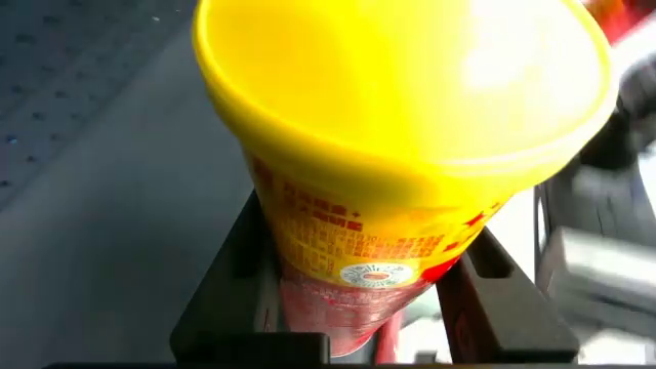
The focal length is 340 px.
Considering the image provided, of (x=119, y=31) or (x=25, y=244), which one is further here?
(x=119, y=31)

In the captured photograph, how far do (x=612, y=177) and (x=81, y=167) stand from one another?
0.635 m

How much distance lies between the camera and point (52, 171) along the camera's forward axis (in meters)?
0.279

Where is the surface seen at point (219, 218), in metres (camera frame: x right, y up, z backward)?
(-0.086, -0.023, -0.275)

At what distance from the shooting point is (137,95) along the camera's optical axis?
13.30 inches

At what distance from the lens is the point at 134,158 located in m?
0.296

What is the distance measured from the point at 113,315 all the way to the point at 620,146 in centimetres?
58.8

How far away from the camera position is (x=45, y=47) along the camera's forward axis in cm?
25.6

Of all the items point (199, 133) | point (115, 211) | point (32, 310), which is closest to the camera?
point (32, 310)

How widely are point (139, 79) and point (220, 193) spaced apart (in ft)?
0.560

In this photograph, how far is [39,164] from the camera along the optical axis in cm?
27.4

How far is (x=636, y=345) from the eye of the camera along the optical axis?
1.239 feet

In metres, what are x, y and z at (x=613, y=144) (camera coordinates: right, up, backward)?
(0.378, 0.061, -0.437)

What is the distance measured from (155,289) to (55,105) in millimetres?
177

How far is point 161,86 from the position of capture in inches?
13.68

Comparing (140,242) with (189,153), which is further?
(189,153)

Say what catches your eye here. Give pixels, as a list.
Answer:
- can (400, 91)

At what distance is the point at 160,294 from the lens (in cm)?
24.0
